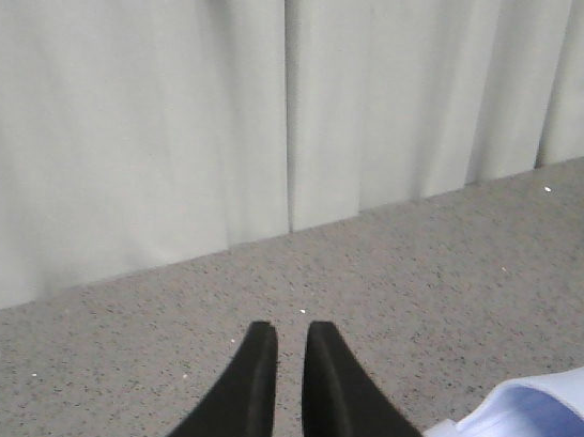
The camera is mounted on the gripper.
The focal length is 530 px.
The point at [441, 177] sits 26 inches from the camera.
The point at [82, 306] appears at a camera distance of 19 inches.
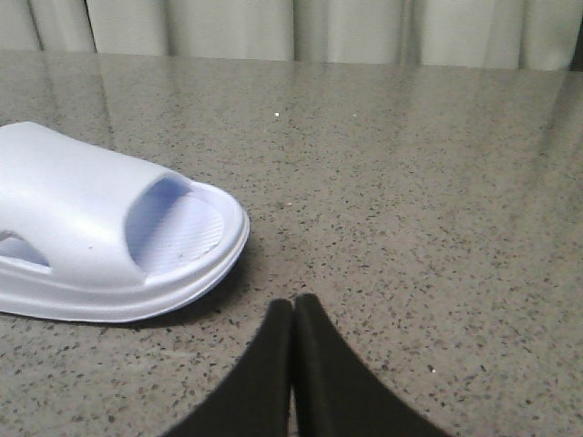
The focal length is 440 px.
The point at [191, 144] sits 14 inches from the camera.
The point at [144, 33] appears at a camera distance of 23 inches.
